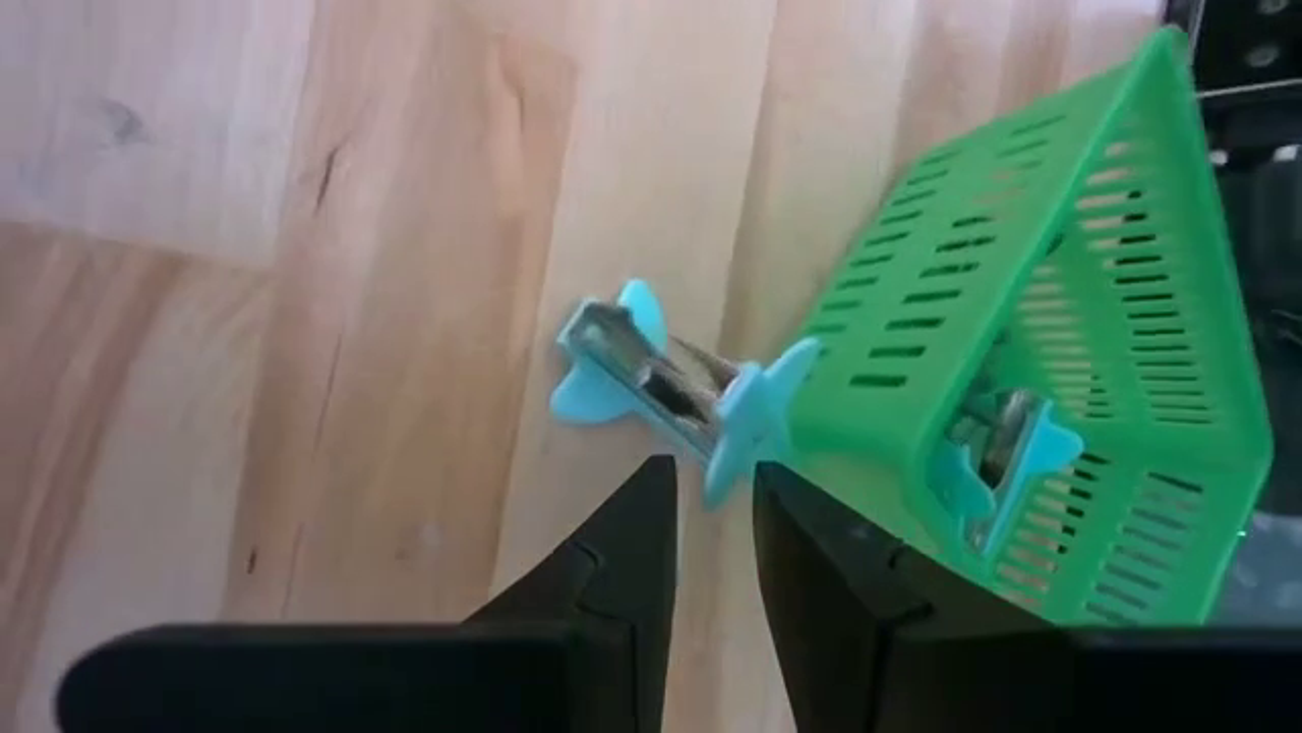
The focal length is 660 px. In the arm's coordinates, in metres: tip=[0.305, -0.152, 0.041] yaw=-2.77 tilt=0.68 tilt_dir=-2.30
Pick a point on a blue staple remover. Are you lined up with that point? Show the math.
Blue staple remover: at (662, 393)
Spot straight below the gripper: (615, 460)
Offset right in the image ≈ 0.002 m
Offset up in the image ≈ 0.014 m
Image right, in the arm's axes = (cos(yaw), sin(yaw)) = (cos(-2.77), sin(-2.77)) = (-0.932, -0.363)
Image up, in the arm's axes = (-sin(yaw), cos(yaw)) = (0.363, -0.932)
Move = offset right * image right + offset up * image up = 0.002 * (-0.932, -0.363) + 0.014 * (0.363, -0.932) = (0.003, -0.014) m
New position = tip + move = (0.305, -0.152) + (0.003, -0.014) = (0.308, -0.166) m
Distance to move = sqrt(0.003^2 + (-0.014)^2) = 0.014 m
Lined up (within 0.02 m)? 0.014 < 0.02, so yes
